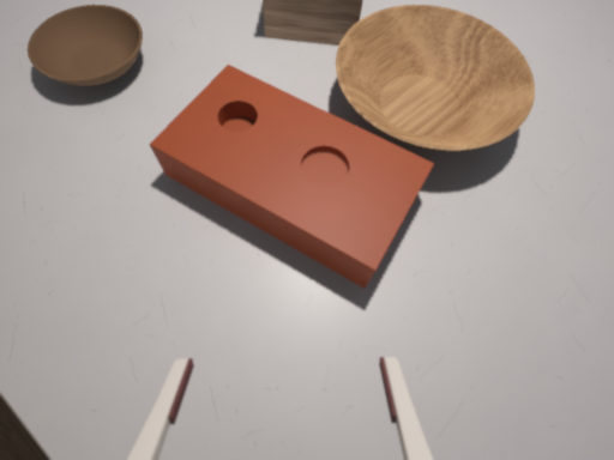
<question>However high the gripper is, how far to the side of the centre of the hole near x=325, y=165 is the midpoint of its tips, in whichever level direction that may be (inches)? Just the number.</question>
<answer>6</answer>
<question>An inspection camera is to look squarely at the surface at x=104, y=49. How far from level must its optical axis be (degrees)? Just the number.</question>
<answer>90</answer>
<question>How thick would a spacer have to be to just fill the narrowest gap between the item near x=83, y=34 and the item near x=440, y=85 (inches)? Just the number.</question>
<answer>8</answer>
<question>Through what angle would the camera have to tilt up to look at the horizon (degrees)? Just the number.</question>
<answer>65</answer>
